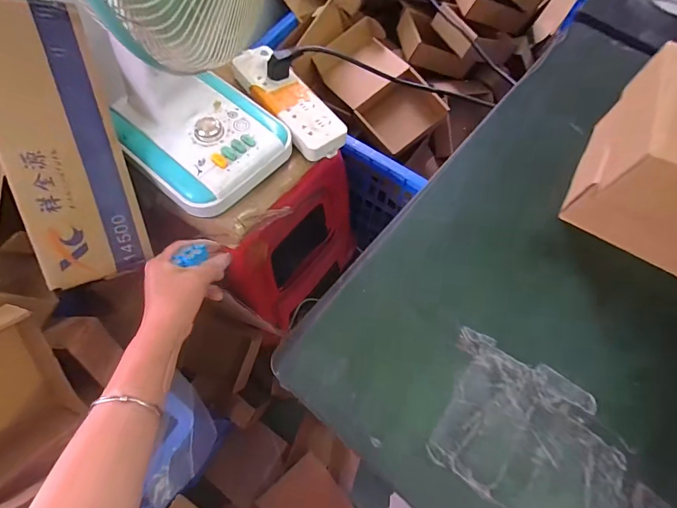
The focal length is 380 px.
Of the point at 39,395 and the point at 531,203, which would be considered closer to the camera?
the point at 531,203

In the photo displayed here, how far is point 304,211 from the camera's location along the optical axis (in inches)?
27.74

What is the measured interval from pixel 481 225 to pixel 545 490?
21.2 centimetres

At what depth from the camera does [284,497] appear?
0.883 meters

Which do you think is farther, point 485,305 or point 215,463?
point 215,463

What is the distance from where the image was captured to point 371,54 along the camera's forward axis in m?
0.860

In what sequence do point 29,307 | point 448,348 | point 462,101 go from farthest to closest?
point 462,101 > point 29,307 > point 448,348

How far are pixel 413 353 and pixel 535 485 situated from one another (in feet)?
0.398

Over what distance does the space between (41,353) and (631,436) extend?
615 mm

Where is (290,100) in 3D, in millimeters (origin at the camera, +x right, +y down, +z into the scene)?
(-77, -248, 604)

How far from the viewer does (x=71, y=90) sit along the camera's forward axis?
450mm

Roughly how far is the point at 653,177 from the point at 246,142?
17.99 inches

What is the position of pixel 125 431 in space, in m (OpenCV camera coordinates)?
(-0.174, 0.145, 0.311)

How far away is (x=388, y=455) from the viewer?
0.914 ft

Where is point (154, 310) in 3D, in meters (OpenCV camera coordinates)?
(-0.183, 0.055, 0.375)

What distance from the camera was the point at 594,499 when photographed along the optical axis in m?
0.276

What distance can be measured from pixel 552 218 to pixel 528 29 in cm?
83.8

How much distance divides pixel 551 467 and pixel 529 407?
42 millimetres

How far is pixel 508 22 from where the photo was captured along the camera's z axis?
910 mm

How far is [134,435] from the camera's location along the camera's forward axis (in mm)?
315

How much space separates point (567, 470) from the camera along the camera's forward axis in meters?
0.282

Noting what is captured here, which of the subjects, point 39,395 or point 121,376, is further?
point 39,395

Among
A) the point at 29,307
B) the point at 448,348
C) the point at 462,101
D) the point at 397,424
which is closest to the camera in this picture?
the point at 397,424
